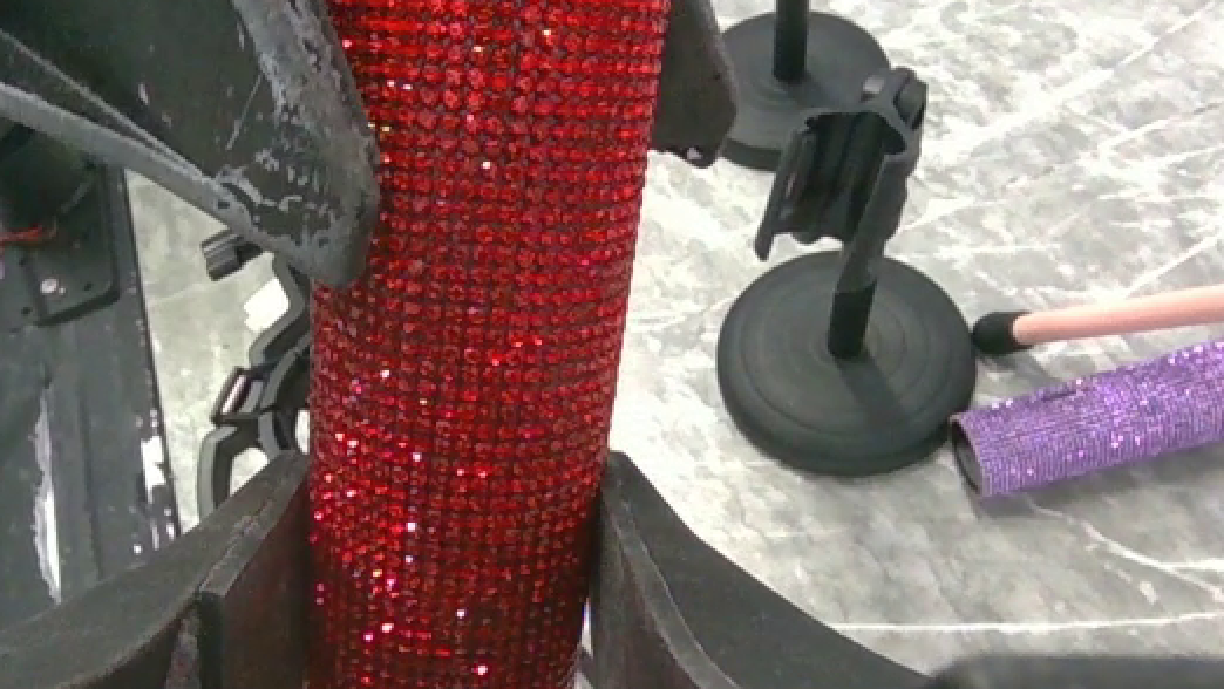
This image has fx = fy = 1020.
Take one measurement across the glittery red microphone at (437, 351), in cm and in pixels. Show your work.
Actual size ≈ 3.4 cm
Edges: (316, 349), (618, 356)
Apparent size = sqrt((618 - 316)^2 + (356 - 349)^2) = 302 px
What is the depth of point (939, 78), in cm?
55.3
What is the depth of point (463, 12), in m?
0.10
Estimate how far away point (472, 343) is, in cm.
10.6
